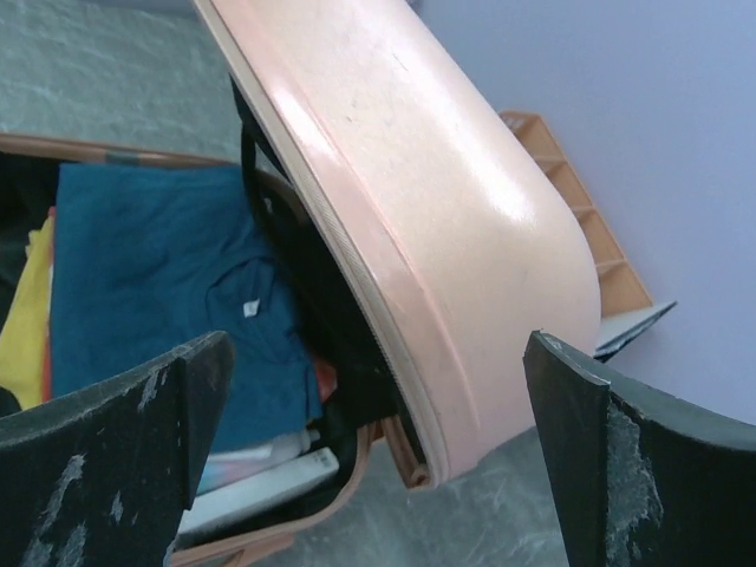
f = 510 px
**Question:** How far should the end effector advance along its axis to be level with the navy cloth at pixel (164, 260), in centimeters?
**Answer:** 26.5 cm

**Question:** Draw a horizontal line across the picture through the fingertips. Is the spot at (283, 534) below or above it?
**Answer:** Below

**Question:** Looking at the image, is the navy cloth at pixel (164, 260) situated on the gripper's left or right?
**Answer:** Left

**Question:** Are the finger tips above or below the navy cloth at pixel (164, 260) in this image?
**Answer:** Below

